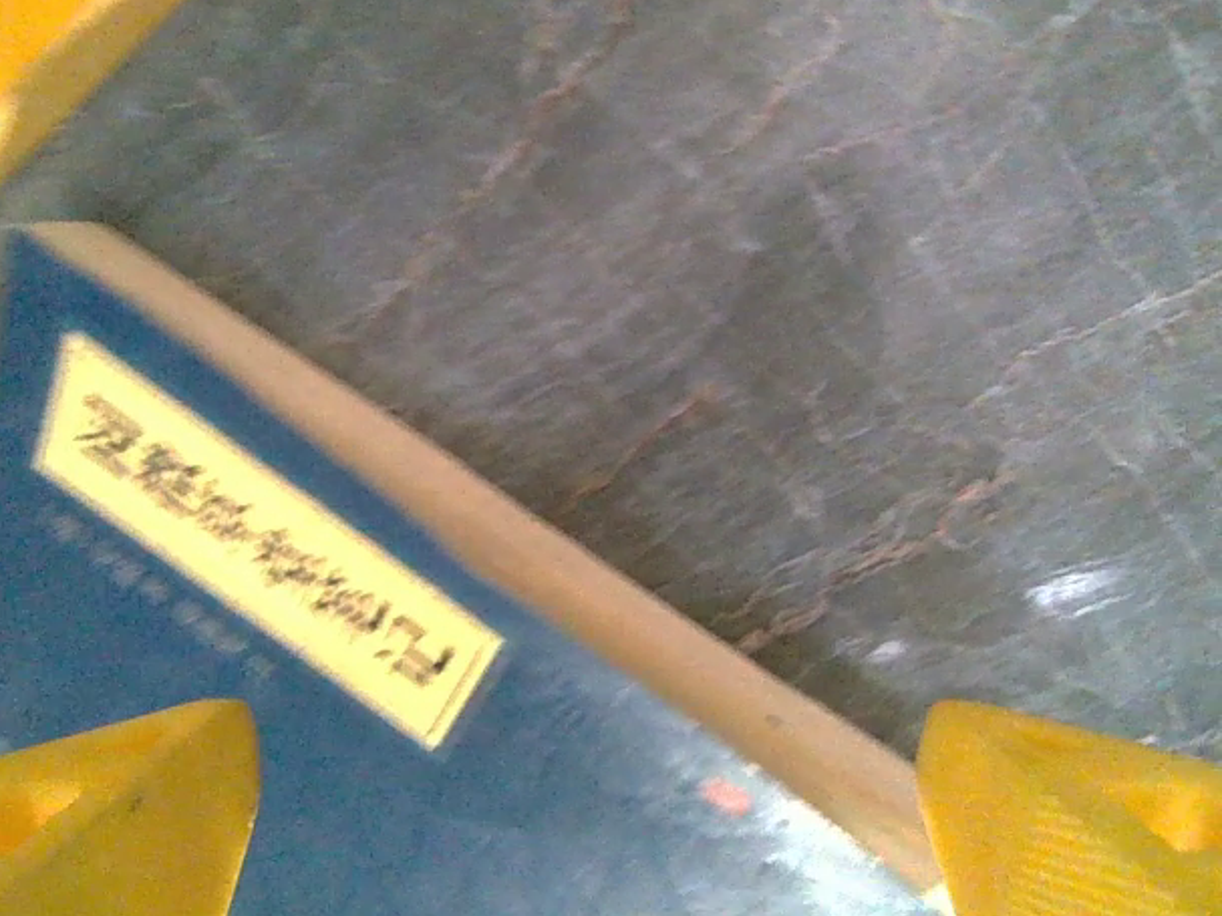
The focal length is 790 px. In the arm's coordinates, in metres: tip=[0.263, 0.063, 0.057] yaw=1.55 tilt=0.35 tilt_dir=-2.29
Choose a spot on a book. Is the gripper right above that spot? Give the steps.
Book: pixel (508, 745)
Going straight down, the gripper lands at: (645, 616)
Offset right in the picture ≈ -0.022 m
Offset up in the picture ≈ -0.023 m
Picture right, in the arm's axes = (cos(yaw), sin(yaw)) = (cos(1.55), sin(1.55)) = (0.021, 1.000)
Picture up, in the arm's axes = (-sin(yaw), cos(yaw)) = (-1.000, 0.021)
Move = offset right * picture right + offset up * picture up = -0.022 * (0.021, 1.000) + (-0.023) * (-1.000, 0.021) = (0.023, -0.022) m
New position = tip + move = (0.263, 0.063) + (0.023, -0.022) = (0.286, 0.041) m
Distance to move = sqrt(0.023^2 + (-0.022)^2) = 0.032 m
Lined up (within 0.02 m)? 0.032 >= 0.02, so no
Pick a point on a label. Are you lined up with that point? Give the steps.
Label: pixel (123, 447)
Going straight down, the gripper lands at: (645, 616)
Offset right in the picture ≈ -0.092 m
Offset up in the picture ≈ 0.023 m
Picture right, in the arm's axes = (cos(yaw), sin(yaw)) = (cos(1.55), sin(1.55)) = (0.021, 1.000)
Picture up, in the arm's axes = (-sin(yaw), cos(yaw)) = (-1.000, 0.021)
Move = offset right * picture right + offset up * picture up = -0.092 * (0.021, 1.000) + 0.023 * (-1.000, 0.021) = (-0.025, -0.092) m
New position = tip + move = (0.263, 0.063) + (-0.025, -0.092) = (0.238, -0.029) m
Distance to move = sqrt((-0.025)^2 + (-0.092)^2) = 0.095 m
Lined up (within 0.02 m)? 0.095 >= 0.02, so no
